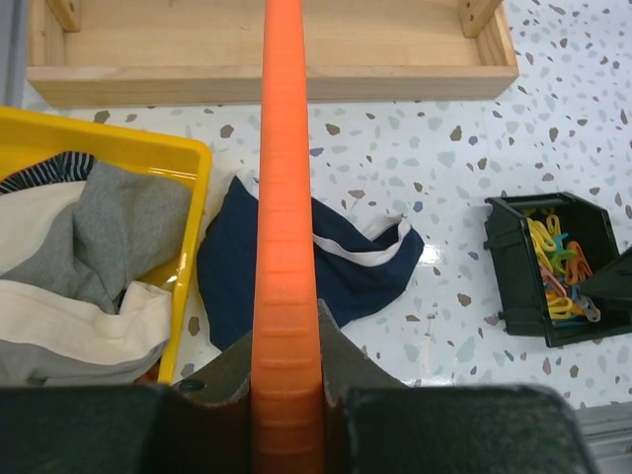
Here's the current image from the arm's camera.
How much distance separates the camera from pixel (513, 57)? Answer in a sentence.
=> The depth is 20 inches.
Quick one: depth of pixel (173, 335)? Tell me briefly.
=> Roughly 14 inches from the viewpoint.
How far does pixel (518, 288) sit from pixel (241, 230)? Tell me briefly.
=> Looks like 13 inches.
